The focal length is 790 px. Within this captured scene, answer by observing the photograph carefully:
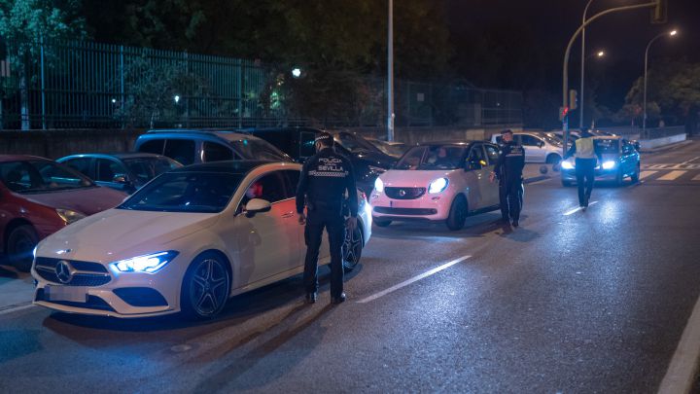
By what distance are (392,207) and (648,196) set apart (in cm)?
921

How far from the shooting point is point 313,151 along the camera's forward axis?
17641mm

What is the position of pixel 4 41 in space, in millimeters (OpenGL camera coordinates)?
(-7441, 3349, -16953)

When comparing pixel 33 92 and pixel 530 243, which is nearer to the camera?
pixel 530 243

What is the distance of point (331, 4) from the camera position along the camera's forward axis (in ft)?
112

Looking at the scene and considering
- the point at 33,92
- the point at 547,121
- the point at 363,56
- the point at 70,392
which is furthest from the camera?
the point at 547,121

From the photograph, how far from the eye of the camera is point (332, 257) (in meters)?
7.95

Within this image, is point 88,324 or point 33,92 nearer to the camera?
point 88,324

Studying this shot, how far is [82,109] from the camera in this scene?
1873 centimetres

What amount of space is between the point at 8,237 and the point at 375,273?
15.1ft

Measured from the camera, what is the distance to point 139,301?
6.73m

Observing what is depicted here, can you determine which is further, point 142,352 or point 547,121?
point 547,121

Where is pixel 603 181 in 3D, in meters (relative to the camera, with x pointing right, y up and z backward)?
(7.32, 0.45, -22.75)

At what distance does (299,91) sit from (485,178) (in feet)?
51.4

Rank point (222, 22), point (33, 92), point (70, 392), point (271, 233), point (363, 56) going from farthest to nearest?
1. point (363, 56)
2. point (222, 22)
3. point (33, 92)
4. point (271, 233)
5. point (70, 392)

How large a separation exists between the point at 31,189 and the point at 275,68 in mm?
17131

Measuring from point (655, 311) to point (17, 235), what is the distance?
747 cm

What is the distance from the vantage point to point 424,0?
45656 mm

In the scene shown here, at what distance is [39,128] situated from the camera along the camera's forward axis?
58.2 feet

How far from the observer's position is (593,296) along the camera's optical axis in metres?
8.26

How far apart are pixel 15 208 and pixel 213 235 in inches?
153

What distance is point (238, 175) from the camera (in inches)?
321

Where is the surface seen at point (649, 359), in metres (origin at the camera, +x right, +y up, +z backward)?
(2.30, -1.25, -6.04)
